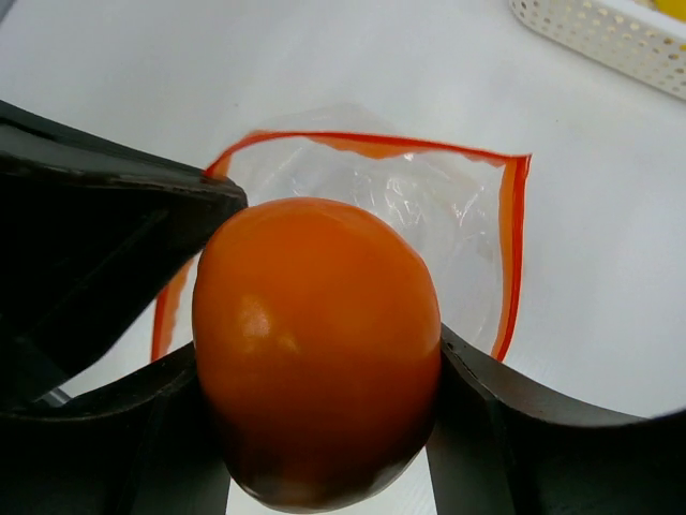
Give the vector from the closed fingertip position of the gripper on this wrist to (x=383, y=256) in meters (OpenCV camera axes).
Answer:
(0.013, -0.021, -0.053)

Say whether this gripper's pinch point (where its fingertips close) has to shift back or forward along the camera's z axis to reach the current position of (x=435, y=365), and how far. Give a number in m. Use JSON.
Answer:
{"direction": "back", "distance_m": 0.048}

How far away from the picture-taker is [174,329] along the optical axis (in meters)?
0.364

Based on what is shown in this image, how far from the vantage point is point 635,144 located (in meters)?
0.337

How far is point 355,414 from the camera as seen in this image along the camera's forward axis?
0.285 feet

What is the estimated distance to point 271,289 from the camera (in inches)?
3.43

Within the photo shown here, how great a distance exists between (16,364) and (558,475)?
0.114m

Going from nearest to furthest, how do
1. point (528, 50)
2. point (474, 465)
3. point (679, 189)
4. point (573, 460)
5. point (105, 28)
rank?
point (573, 460) → point (474, 465) → point (679, 189) → point (528, 50) → point (105, 28)

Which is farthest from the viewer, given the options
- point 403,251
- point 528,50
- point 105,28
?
point 105,28

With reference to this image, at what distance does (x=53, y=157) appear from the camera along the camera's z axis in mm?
91

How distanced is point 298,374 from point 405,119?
12.56 inches

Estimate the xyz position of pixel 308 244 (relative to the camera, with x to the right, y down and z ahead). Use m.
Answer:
(-0.008, -0.004, 0.092)

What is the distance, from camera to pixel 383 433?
0.295 feet

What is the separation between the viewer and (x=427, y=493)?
12.89 inches

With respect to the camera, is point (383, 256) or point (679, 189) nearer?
point (383, 256)

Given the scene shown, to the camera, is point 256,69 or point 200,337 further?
point 256,69

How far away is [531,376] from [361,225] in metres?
0.286

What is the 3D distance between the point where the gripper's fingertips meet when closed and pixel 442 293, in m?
0.206

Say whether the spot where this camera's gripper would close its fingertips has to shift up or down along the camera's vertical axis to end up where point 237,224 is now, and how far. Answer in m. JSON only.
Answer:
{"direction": "up", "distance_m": 0.029}

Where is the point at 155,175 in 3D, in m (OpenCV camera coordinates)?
(-0.053, -0.024, 0.118)

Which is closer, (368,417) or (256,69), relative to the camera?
(368,417)

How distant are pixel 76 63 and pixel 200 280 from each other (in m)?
0.434

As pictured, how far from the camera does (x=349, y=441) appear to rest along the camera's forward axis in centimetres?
8.7

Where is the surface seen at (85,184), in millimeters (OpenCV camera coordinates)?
(-62, -19, 101)

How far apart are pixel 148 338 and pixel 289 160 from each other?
7.84 inches

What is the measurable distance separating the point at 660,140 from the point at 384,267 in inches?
14.13

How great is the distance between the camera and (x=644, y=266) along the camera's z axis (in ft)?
1.069
